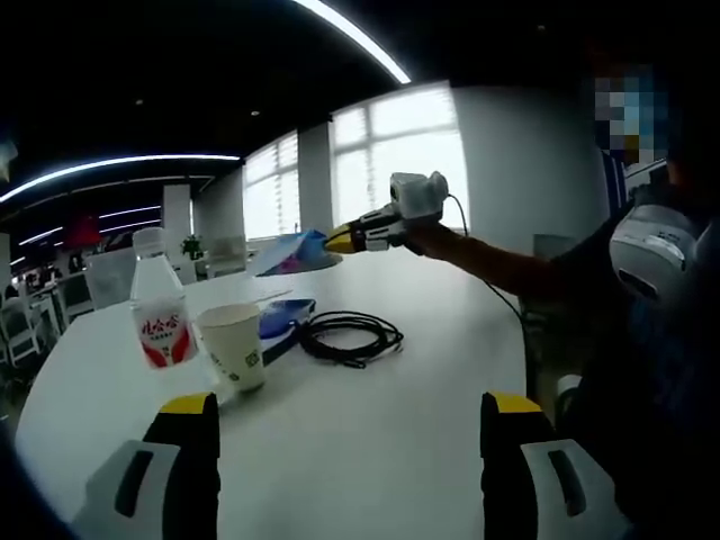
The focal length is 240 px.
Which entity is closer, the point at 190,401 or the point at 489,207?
the point at 190,401

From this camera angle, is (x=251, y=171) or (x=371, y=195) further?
(x=251, y=171)

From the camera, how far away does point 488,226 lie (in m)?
2.037

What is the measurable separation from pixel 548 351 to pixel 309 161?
3.720 m

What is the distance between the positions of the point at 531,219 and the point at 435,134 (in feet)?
4.513

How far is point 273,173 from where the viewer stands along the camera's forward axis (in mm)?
3762

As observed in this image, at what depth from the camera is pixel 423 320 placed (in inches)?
15.73

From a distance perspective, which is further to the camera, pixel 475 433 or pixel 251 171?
pixel 251 171

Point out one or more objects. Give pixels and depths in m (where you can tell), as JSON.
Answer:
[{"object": "paper cup", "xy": [233, 347], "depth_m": 0.197}, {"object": "white table", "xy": [371, 450], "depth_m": 0.148}, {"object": "water bottle", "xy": [161, 306]}, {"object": "blue plastic bag", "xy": [295, 253], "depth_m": 0.328}, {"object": "blue packet", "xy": [286, 316], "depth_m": 0.407}, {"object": "coiled black cable", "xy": [349, 335]}]

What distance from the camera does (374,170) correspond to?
8.881ft

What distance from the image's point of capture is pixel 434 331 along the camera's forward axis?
13.86 inches

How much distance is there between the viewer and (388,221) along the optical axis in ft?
1.170

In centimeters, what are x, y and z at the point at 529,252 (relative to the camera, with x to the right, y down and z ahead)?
(164.3, -32.3, 182.7)

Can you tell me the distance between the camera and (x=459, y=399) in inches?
7.62

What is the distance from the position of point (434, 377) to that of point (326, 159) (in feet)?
11.057

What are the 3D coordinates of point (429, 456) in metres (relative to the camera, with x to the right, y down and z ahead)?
(0.053, 0.124, 0.136)

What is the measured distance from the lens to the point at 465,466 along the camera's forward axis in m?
0.119

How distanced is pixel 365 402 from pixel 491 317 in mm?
294
